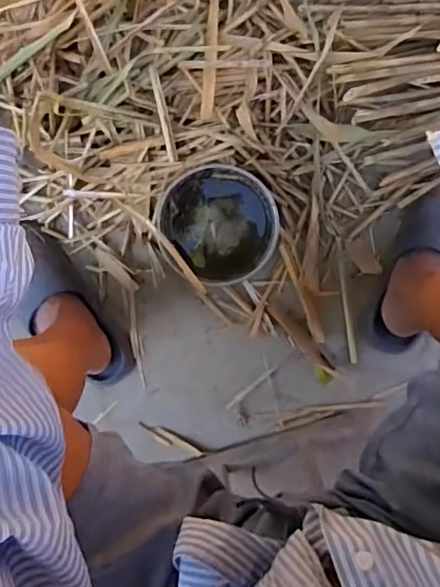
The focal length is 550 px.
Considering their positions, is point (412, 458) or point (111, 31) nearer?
point (412, 458)

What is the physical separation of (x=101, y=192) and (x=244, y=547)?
509 mm

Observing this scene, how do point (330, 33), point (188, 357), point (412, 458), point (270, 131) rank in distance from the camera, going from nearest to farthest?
point (412, 458), point (330, 33), point (270, 131), point (188, 357)

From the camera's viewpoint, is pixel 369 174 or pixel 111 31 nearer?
pixel 111 31

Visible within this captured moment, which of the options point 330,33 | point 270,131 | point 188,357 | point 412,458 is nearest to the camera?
point 412,458

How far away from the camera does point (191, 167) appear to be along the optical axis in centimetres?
74.1

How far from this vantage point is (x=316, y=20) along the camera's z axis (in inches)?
28.21

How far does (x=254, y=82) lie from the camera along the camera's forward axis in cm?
71.5

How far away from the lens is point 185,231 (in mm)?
785

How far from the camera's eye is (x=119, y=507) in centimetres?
42.9

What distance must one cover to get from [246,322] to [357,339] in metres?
0.165

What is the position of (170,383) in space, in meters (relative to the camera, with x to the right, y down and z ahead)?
(-0.076, 0.133, 0.861)

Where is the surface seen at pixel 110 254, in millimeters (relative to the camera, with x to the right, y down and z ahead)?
(-162, -61, 807)

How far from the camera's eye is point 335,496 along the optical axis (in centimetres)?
48.6

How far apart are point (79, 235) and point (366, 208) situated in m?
0.425

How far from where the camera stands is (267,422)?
0.859 meters

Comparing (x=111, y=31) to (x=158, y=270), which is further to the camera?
(x=158, y=270)

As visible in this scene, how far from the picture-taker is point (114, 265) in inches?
31.88

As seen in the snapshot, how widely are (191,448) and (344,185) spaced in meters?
0.460

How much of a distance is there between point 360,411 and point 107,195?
0.494 m

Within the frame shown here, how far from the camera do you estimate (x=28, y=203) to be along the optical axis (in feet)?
2.599

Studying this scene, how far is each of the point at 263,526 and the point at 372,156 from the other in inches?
19.79

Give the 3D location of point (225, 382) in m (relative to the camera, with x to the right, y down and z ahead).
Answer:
(0.008, 0.130, 0.859)
